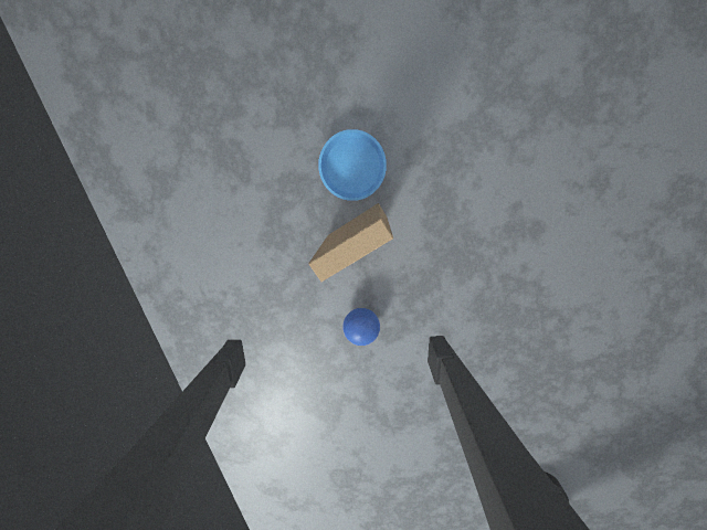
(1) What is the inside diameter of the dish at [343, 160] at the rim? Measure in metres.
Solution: 0.063 m
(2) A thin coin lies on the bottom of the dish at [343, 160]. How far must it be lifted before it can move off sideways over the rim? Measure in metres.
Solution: 0.012 m
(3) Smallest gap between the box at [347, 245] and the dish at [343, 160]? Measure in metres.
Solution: 0.012 m
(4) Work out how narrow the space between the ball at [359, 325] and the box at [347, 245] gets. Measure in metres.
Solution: 0.070 m
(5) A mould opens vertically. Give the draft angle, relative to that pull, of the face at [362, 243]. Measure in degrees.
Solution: 90°
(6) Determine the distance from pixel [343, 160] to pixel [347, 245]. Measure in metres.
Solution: 0.129 m
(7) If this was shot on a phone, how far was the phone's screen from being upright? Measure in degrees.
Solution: 73°
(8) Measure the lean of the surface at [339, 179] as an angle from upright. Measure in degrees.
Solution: 89°
